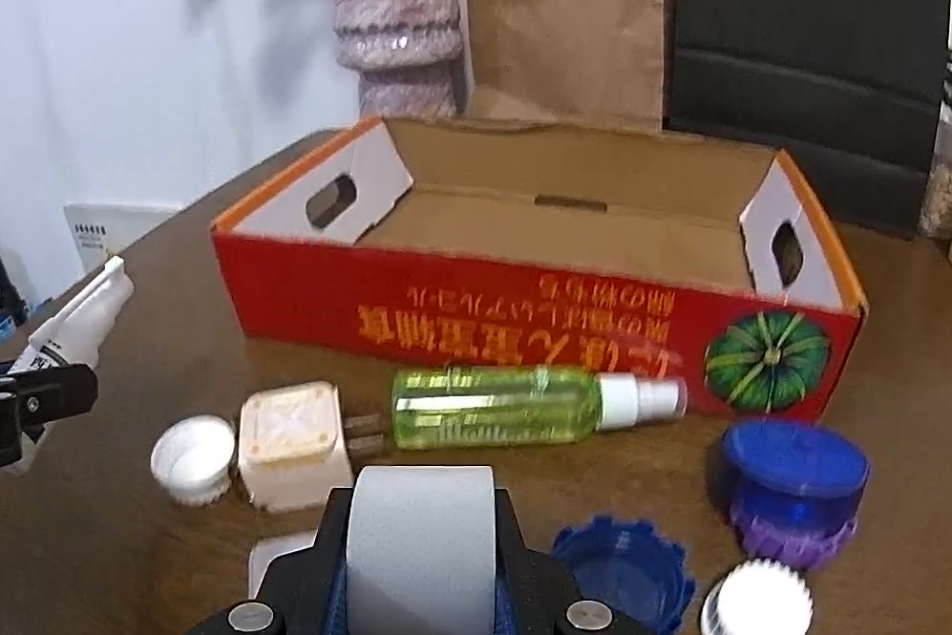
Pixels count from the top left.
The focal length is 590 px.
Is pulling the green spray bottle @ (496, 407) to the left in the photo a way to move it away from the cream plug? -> no
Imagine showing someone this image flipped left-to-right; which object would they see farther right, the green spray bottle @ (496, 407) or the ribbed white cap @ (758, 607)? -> the green spray bottle
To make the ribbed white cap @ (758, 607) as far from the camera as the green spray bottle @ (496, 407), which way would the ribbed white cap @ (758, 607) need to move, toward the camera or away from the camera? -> away from the camera
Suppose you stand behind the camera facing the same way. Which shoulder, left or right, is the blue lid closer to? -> right
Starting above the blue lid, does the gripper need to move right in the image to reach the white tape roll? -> no
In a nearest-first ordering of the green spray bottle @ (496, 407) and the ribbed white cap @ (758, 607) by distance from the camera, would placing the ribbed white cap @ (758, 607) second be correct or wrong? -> wrong
